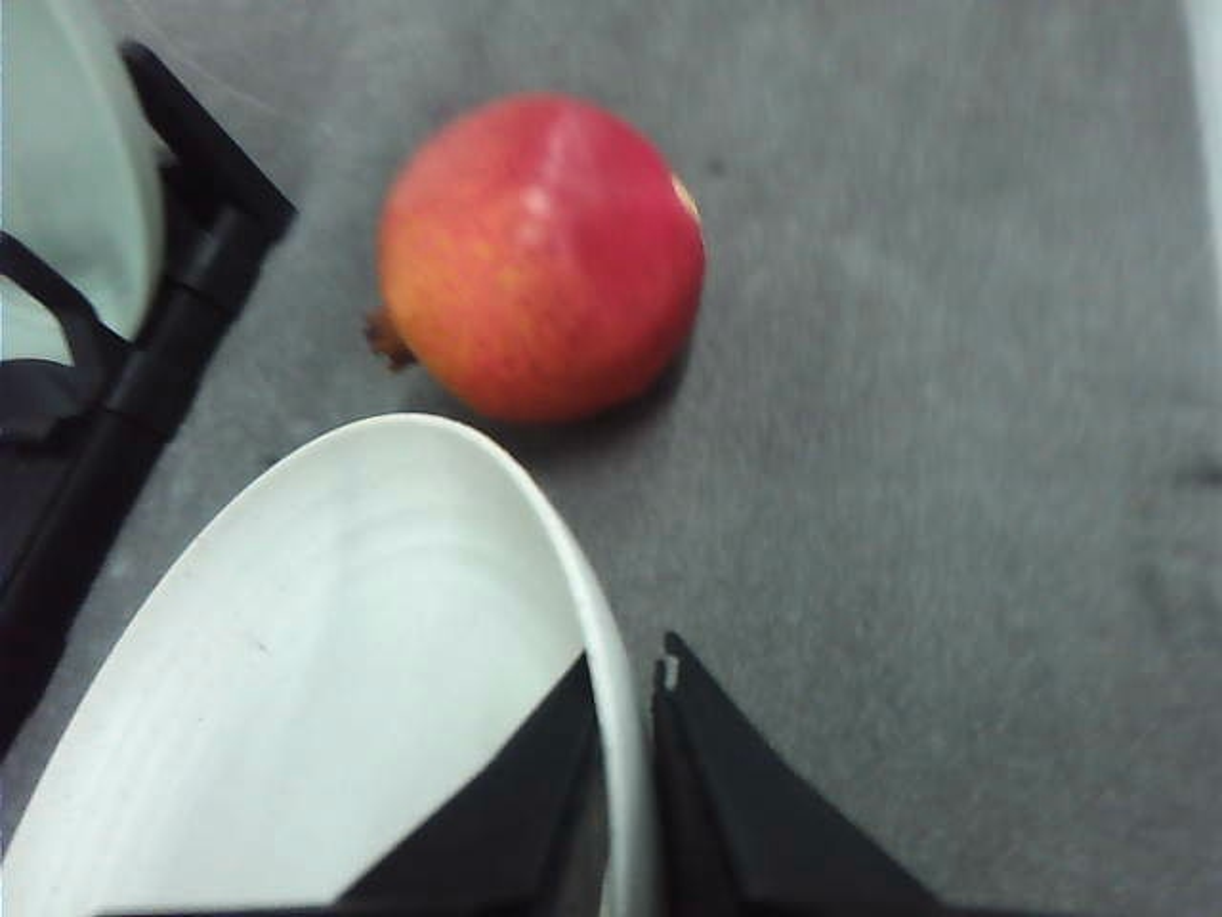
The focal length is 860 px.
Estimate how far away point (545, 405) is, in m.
0.209
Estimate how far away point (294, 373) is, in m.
0.298
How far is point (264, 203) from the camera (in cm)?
33.3
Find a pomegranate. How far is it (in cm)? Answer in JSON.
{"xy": [541, 260], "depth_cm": 18.8}
